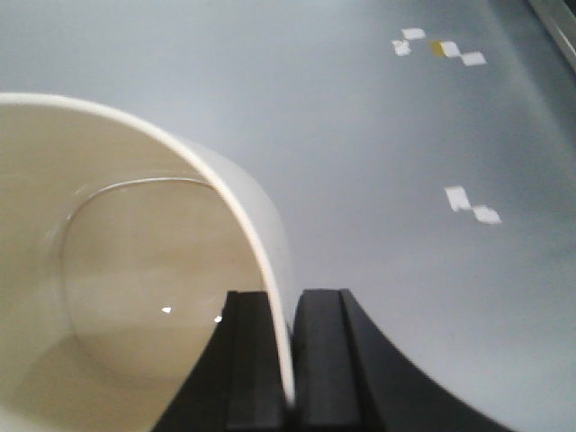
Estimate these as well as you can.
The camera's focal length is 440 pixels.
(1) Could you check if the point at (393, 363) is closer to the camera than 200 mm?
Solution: Yes
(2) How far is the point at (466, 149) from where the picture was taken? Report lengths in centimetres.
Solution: ~131.9 cm
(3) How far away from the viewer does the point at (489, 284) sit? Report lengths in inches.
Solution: ~40.4 in
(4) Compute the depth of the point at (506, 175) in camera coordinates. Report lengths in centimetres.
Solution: ~126.2 cm
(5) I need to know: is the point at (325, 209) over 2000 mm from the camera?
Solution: No
